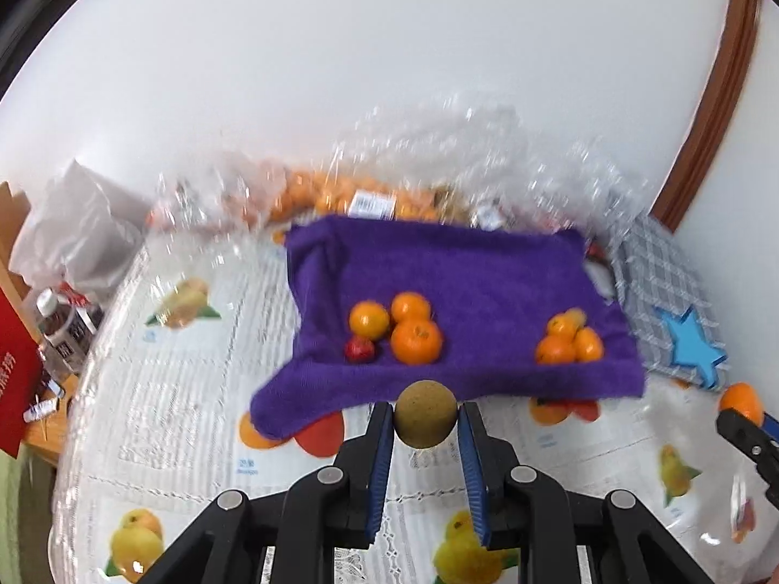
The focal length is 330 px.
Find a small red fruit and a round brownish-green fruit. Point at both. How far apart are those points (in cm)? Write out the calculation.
Small red fruit: at (359, 349), depth ~ 26.6 cm
Round brownish-green fruit: at (425, 412), depth ~ 11.4 cm
Difference across the image ~ 5.4 cm
Depth difference = 26.6 - 11.4 = 15.2 cm
Straight-line distance = sqrt(difference across the image**2 + depth difference**2) = sqrt(5.4**2 + 15.2**2) = 16.1 cm
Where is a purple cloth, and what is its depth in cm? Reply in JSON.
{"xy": [494, 290], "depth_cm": 37.5}
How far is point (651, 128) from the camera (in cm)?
45.8
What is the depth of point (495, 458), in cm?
8.5
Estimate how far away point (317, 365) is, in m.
0.23
